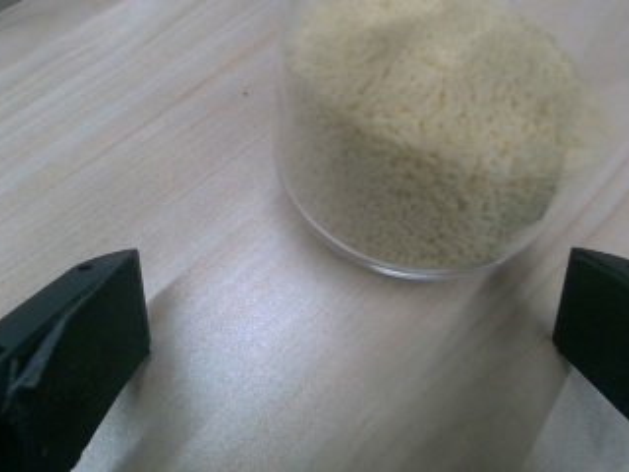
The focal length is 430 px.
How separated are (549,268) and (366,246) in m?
0.05

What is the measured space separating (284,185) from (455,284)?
5.6 cm

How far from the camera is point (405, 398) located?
116 mm

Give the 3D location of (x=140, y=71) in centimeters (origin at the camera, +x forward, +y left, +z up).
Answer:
(16.6, 6.8, 6.4)

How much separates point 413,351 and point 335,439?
32mm

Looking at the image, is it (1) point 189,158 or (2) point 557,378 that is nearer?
(2) point 557,378

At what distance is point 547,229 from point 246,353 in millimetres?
93

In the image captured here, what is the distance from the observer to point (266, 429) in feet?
0.37

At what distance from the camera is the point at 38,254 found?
13.2 cm

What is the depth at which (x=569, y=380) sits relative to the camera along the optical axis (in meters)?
0.10

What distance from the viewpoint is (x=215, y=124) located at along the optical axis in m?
0.15

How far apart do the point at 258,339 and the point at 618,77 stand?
0.545 ft

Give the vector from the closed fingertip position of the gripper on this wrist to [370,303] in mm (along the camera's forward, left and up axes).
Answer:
(10, -8, -12)

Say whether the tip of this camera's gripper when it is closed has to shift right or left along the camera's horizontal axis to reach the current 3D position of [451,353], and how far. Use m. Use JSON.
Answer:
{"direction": "right", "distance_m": 0.031}

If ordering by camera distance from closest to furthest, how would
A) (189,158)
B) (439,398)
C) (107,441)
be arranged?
(107,441), (439,398), (189,158)

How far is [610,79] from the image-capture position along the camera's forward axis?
164 millimetres

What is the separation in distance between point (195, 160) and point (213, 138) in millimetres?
11

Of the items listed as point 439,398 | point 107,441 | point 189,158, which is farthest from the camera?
point 189,158

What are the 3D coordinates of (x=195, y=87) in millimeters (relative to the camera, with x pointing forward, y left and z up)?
(163, 46, 57)

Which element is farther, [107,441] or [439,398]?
[439,398]

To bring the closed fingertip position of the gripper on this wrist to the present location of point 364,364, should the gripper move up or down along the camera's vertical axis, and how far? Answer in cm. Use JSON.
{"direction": "down", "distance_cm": 2.8}

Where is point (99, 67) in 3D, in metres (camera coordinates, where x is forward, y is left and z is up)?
(0.166, 0.085, 0.066)

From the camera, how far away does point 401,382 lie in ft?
0.39

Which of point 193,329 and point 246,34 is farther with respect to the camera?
point 246,34

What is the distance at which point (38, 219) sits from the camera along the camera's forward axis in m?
0.14

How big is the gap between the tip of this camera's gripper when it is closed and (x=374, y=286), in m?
0.01

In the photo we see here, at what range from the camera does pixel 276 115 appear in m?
0.16
